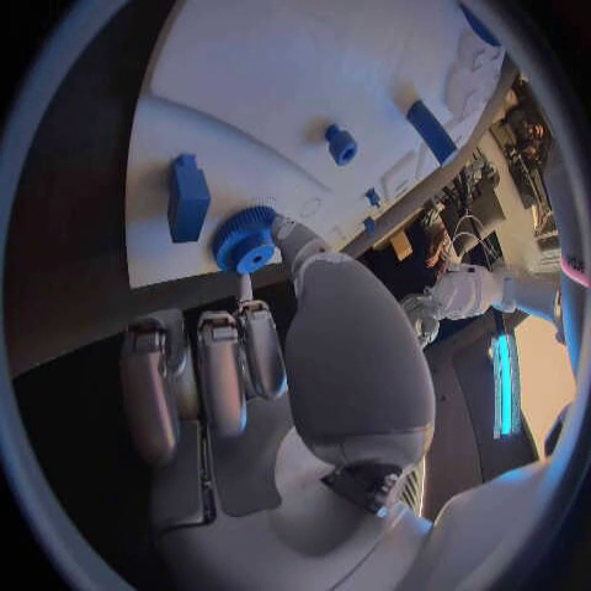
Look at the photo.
[request] Which of the surface at (331,217) or the surface at (192,272) is the shorter distance from the camera? Answer in JSON.
[reply] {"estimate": "surface at (192,272)"}
[request] Is it the case that the surface at (154,255) is closer to the camera than the surface at (389,153)? Answer in JSON.
[reply] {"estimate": true}
[request] The surface at (212,181) vs the surface at (211,126): is the first one farther from the camera? Answer in JSON.
[reply] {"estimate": true}
